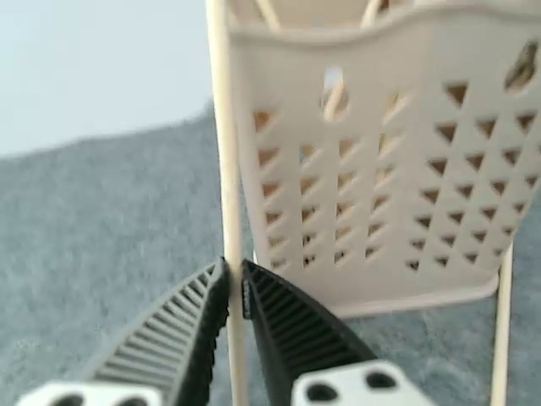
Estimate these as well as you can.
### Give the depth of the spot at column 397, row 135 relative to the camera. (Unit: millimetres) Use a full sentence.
The estimated depth of the spot at column 397, row 135 from the camera is 158 mm.

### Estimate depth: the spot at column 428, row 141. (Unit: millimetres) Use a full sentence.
In this image, the depth of the spot at column 428, row 141 is roughly 161 mm.

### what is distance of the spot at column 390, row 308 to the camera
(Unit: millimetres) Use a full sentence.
The distance from the camera to the spot at column 390, row 308 is 217 mm.

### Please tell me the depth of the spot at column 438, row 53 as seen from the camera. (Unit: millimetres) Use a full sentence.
Looking through the camera, the spot at column 438, row 53 is about 134 mm away.

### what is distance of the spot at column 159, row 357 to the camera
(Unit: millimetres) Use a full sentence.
The camera is separated from the spot at column 159, row 357 by 84 mm.

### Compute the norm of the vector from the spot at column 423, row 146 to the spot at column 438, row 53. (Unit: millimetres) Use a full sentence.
The estimated distance from the spot at column 438, row 53 to the spot at column 423, row 146 is 41 mm.

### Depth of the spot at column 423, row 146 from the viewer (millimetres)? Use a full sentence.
The camera sees the spot at column 423, row 146 at a depth of 163 mm.

